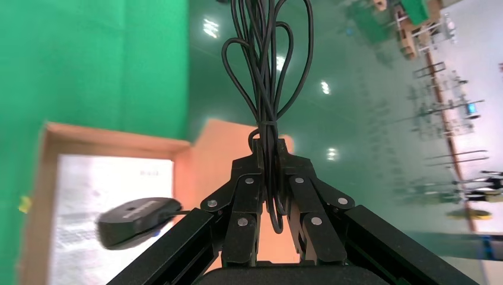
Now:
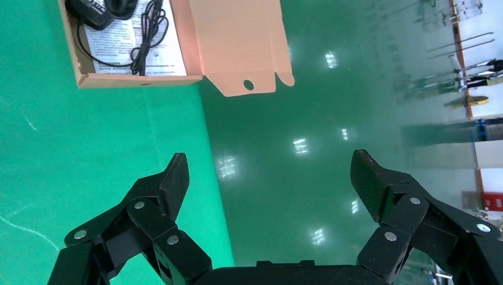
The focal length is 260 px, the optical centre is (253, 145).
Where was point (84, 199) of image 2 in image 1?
out of view
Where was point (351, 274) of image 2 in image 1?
on the gripper
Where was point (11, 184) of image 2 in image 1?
out of view
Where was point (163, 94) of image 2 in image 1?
out of view
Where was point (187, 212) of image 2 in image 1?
out of view
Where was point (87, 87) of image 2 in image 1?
out of view
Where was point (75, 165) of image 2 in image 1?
out of view
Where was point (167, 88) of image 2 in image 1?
out of view
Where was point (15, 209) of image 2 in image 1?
out of view
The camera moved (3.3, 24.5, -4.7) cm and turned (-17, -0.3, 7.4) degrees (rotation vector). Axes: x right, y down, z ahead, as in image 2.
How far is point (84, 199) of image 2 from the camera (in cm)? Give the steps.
In image 1: out of view, so can't triangulate
Depth: about 34.6 cm
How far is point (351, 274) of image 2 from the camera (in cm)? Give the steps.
In image 1: it moves with the camera, so can't triangulate
Depth: about 6.8 cm
